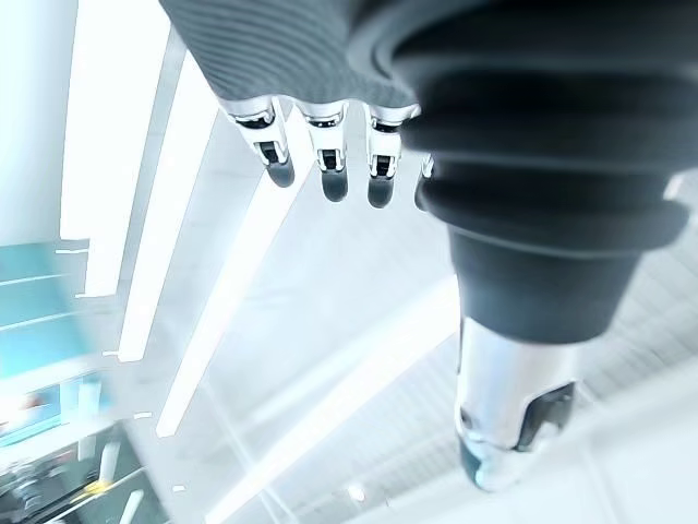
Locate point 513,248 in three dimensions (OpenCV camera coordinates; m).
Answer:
(0.028, -0.006, 0.061)

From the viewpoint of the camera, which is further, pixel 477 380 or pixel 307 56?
pixel 477 380

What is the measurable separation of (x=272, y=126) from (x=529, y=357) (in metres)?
0.114

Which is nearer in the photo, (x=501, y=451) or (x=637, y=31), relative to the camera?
(x=637, y=31)

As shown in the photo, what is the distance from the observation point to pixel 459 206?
59 mm

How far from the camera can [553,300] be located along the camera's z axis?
0.065 m

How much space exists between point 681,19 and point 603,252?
0.035 m

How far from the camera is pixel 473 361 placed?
122 mm

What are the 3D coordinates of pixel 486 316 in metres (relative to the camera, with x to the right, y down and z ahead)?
(0.028, 0.007, 0.074)

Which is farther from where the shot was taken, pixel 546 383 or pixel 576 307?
pixel 546 383

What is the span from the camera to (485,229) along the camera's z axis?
58 millimetres

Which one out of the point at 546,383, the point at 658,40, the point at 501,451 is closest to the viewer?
the point at 658,40

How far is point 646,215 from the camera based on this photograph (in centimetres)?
5.3

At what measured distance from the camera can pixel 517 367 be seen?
111mm

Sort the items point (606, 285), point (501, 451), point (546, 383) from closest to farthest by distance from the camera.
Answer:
point (606, 285), point (546, 383), point (501, 451)

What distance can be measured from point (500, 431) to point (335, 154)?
14.0 cm

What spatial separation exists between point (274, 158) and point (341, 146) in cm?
3.4

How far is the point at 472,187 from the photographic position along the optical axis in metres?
0.057

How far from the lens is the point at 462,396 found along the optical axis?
0.461 ft

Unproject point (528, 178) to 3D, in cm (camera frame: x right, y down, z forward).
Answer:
(2.7, -1.6, 5.3)

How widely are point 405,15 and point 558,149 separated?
2.8 centimetres

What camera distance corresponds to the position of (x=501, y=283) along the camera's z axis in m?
0.068

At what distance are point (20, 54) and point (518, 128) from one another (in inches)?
93.82
